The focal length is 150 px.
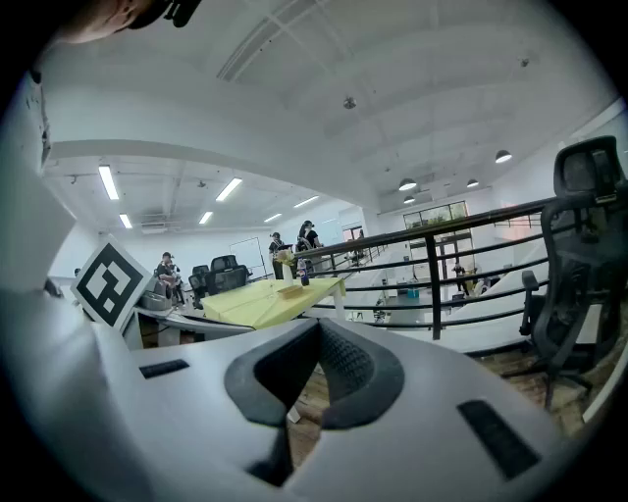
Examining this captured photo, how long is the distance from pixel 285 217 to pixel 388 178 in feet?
14.231

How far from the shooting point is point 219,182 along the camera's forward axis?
3.687 meters

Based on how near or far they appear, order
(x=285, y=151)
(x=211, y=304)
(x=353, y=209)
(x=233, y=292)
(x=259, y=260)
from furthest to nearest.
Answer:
(x=353, y=209) → (x=259, y=260) → (x=285, y=151) → (x=233, y=292) → (x=211, y=304)

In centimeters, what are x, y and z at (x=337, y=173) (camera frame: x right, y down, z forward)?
(47.3, -176.2, 333.4)

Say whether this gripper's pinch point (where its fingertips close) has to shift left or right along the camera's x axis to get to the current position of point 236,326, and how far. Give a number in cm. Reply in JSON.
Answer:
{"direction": "left", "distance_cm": 7.8}

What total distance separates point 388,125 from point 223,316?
4.439 m

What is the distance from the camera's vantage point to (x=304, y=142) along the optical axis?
239.9 centimetres

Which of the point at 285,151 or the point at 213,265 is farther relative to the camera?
the point at 285,151

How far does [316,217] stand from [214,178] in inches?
156.13

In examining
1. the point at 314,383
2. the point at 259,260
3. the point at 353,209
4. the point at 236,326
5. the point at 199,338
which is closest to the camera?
the point at 199,338

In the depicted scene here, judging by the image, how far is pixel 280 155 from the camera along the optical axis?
1935 millimetres

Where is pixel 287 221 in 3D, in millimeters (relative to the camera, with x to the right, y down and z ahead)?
(-1258, -1093, 6259)

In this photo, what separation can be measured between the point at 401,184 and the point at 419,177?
6.571ft

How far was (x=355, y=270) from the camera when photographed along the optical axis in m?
1.222

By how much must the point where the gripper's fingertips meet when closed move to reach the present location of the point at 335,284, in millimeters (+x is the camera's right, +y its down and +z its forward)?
(141, 236, 984)

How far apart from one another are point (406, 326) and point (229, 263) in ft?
6.148

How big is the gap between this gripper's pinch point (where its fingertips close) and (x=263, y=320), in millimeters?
641

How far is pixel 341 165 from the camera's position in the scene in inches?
140.64

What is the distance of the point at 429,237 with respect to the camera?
87.5 centimetres

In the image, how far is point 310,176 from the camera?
2512 millimetres

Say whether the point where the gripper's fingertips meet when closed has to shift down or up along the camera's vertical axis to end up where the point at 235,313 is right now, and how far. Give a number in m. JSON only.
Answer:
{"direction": "down", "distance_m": 0.341}

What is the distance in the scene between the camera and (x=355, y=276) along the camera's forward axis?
11.936ft

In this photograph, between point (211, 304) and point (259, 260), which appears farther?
point (259, 260)

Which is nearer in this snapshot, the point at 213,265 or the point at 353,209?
the point at 213,265

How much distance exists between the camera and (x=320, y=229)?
6.036 metres

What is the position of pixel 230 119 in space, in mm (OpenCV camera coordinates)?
(-1014, -1484, 1261)

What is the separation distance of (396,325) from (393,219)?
6.685m
